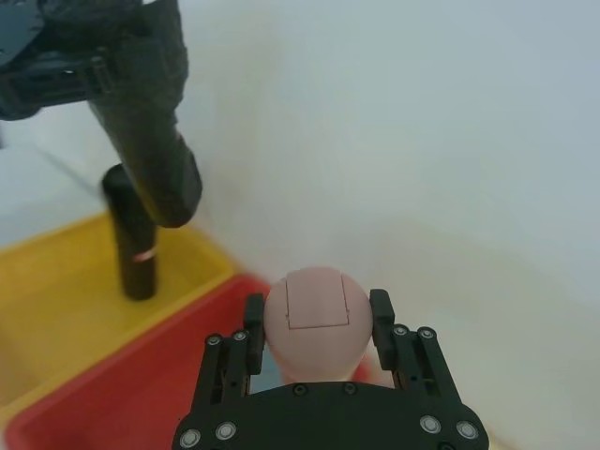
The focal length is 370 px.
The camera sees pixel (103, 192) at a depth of 33.4 cm.
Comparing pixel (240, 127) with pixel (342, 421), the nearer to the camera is pixel (342, 421).
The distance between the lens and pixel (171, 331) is 34.5 cm.
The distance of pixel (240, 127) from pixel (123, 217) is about 14.1 cm.
